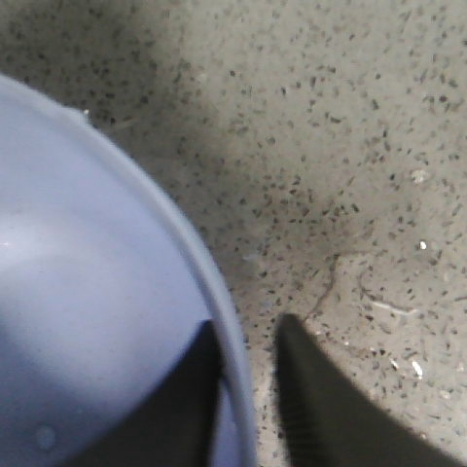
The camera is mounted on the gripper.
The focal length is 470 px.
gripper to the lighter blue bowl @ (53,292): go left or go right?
left

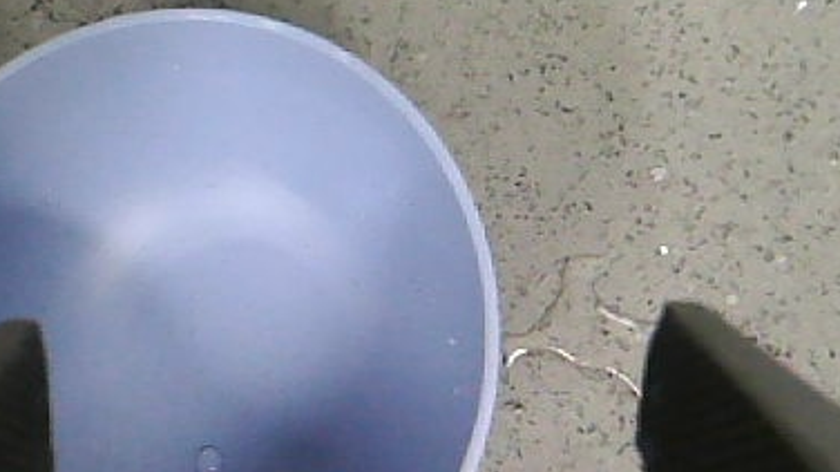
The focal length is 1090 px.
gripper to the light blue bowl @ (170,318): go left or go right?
left

